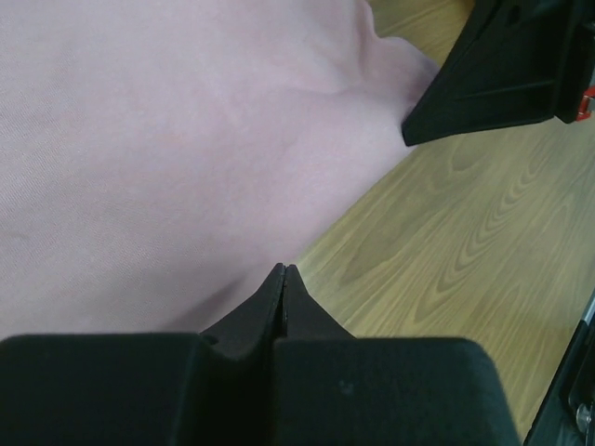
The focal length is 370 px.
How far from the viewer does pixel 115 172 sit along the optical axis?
6.23 inches

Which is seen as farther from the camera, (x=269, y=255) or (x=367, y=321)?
(x=367, y=321)

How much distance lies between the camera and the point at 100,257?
15.1 centimetres

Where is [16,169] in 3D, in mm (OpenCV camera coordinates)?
(-111, -23, 141)

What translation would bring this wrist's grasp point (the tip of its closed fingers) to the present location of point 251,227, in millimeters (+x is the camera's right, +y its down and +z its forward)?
(-18, -19, 32)

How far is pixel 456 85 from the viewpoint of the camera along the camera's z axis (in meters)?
0.198

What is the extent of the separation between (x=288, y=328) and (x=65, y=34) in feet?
0.537

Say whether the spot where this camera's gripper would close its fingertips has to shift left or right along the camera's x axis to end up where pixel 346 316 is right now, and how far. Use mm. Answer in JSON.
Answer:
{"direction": "right", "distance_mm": 37}

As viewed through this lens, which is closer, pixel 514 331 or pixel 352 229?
pixel 352 229

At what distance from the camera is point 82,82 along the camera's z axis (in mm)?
158

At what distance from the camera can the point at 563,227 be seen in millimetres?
425

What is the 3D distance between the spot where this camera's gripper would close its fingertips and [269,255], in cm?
3.9

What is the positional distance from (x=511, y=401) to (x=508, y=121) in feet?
0.877

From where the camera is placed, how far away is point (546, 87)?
196mm

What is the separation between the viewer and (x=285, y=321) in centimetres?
8.8

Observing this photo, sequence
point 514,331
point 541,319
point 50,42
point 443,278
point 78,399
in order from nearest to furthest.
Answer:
point 78,399 → point 50,42 → point 443,278 → point 514,331 → point 541,319

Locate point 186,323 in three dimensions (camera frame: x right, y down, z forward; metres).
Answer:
(-0.052, 0.044, 0.165)

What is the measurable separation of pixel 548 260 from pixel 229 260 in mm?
378

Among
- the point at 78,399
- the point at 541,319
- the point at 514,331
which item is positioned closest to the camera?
the point at 78,399

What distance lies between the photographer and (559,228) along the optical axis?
418 millimetres

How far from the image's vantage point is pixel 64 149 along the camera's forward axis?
15.0 cm

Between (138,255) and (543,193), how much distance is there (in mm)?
426

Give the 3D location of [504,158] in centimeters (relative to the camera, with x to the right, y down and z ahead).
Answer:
(20.7, -7.0, 36.6)

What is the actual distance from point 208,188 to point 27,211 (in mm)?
73

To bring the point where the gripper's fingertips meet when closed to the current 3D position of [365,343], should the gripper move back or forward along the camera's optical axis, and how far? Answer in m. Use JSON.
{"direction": "back", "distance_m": 0.116}

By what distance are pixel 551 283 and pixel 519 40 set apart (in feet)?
1.028

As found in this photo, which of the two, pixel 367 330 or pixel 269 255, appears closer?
pixel 269 255
